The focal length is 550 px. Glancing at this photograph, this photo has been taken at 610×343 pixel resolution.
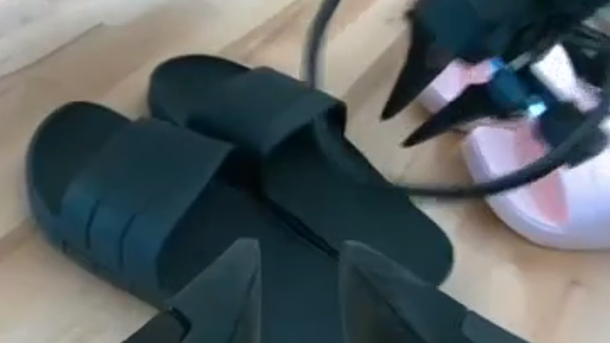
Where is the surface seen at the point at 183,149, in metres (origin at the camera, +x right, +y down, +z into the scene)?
(-0.075, -0.013, 0.328)

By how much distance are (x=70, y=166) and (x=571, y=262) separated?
386mm

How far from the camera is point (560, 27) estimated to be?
323 millimetres

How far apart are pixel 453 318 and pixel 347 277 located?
1.12 inches

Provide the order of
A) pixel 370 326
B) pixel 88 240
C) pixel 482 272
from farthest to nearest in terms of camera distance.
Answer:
pixel 482 272
pixel 88 240
pixel 370 326

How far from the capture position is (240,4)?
1.829ft

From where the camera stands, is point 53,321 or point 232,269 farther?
point 53,321

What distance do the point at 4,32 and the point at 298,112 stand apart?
0.27 meters

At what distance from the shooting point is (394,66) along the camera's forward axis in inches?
22.59

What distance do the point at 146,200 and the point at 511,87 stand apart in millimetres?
224

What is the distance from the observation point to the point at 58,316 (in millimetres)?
299

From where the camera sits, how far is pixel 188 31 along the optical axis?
50.0 centimetres

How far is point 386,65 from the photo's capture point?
1.874 feet

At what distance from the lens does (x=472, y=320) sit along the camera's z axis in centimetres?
7.5

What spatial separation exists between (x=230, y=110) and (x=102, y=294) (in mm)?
141

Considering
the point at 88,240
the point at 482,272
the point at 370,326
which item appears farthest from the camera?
the point at 482,272

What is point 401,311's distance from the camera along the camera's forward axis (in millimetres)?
76

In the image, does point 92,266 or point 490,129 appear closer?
point 92,266

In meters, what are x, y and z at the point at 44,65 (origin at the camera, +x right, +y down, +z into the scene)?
(-0.210, -0.086, 0.422)

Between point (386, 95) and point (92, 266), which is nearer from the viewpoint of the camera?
point (92, 266)

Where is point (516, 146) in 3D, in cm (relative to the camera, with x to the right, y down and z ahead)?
(17.0, -2.1, 46.1)

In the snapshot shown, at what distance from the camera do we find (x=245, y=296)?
80 millimetres

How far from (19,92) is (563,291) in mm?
441
